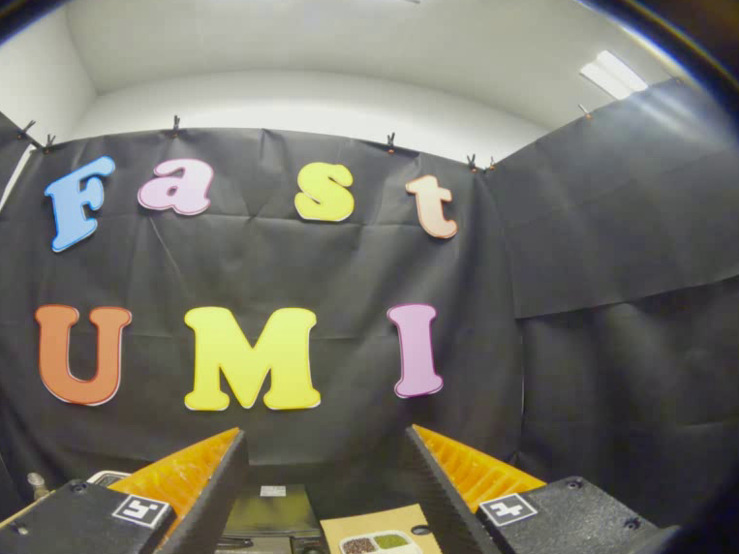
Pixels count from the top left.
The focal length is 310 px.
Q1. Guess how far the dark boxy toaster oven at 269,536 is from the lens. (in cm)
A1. Maybe 28.0cm.

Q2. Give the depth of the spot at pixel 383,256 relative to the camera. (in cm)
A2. About 94.8cm from the camera.

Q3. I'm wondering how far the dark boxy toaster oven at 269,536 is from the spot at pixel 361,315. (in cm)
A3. Somewhere around 66.6cm.

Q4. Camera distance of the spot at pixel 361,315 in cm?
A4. That's 85.7cm.

